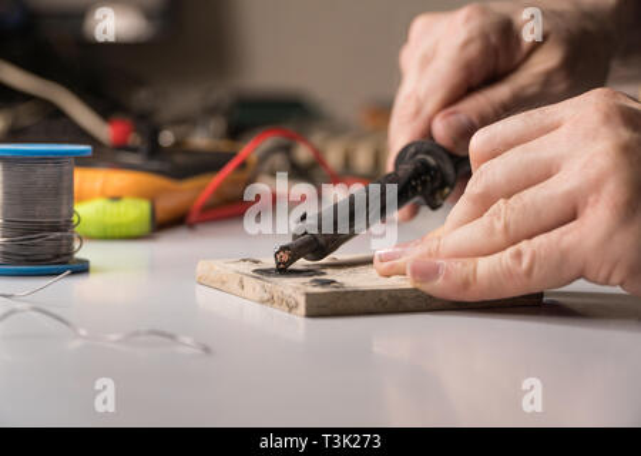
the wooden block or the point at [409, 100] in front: The wooden block.
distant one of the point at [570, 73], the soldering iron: The point at [570, 73].
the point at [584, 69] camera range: 73 cm.
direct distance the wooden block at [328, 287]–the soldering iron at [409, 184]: 11 cm.
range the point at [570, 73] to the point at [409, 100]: 8 cm.
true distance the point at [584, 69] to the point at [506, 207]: 25 cm.
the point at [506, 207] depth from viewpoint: 51 cm.
